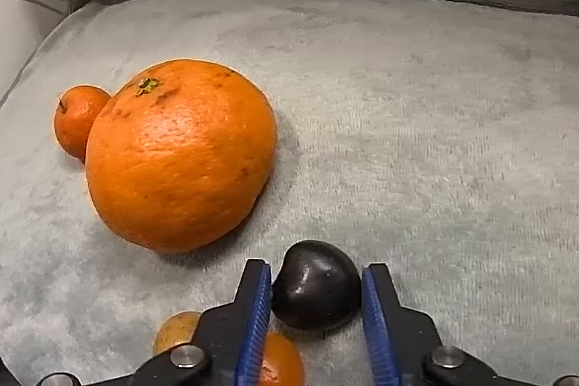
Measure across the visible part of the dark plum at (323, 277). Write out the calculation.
Physical size ≈ 2.7 cm
Opposite edges: (301, 331), (337, 247)
Size in the image = sqrt((337 - 301)^2 + (331 - 247)^2) = 91 px
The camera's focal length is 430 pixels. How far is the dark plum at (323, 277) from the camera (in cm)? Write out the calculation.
Distance from the camera = focal length * physical size / size in the image = 430 * 2.7 / 91 = 12.8 cm
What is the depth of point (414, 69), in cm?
16.6
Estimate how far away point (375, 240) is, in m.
0.136
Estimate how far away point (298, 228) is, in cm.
14.9
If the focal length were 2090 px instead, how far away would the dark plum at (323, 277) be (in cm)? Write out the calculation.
Distance from the camera = focal length * physical size / size in the image = 2090 * 2.7 / 91 = 62.0 cm
